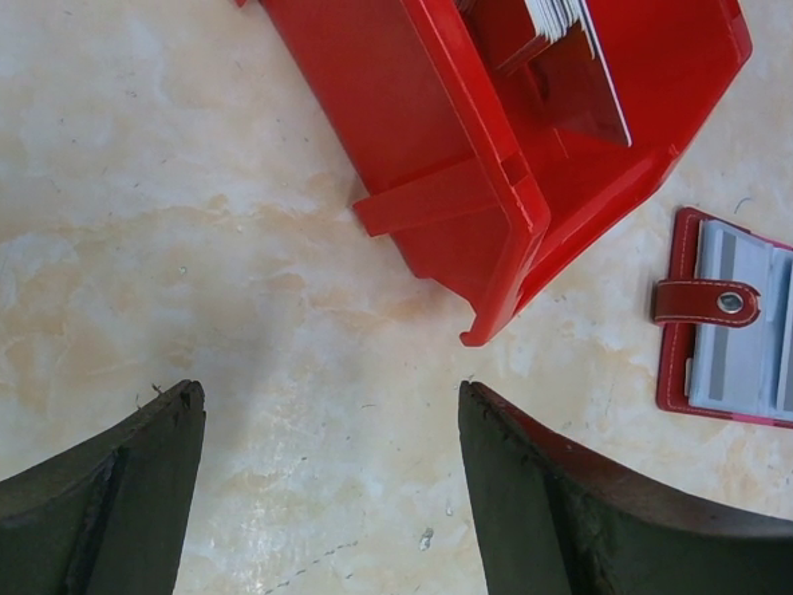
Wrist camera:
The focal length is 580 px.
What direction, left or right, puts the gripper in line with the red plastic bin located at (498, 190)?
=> Right.
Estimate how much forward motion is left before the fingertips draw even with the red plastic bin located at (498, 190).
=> 0.041 m.
